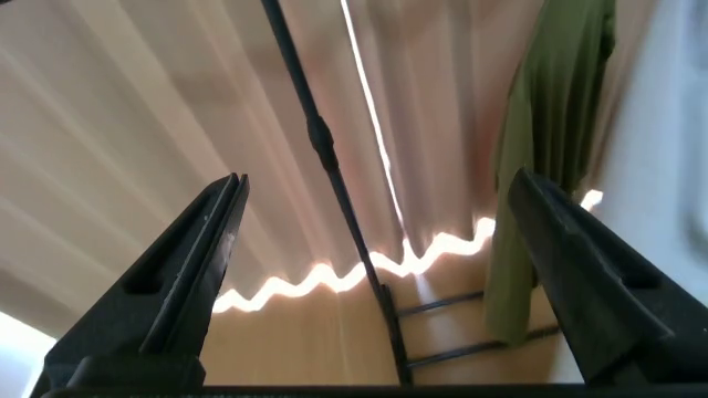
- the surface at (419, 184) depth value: 1.05 metres
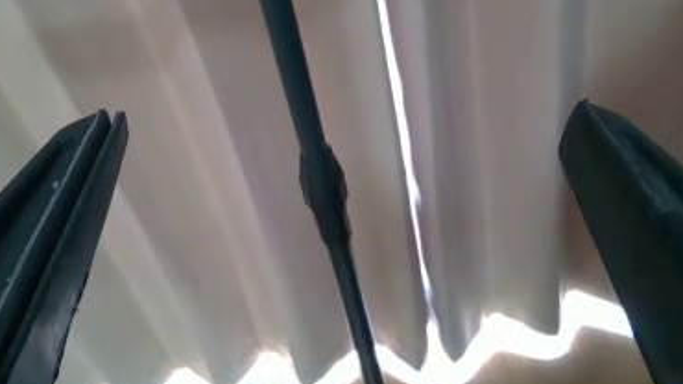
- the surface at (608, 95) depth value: 0.86 metres
